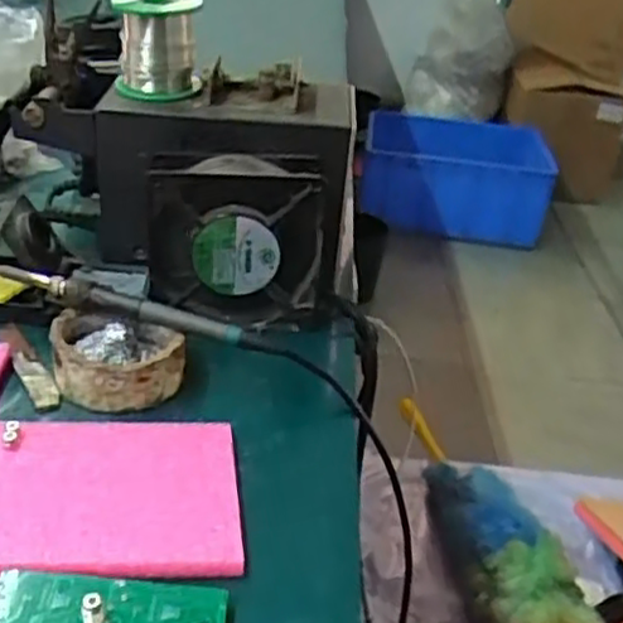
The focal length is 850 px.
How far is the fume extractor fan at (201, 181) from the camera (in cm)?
60.7
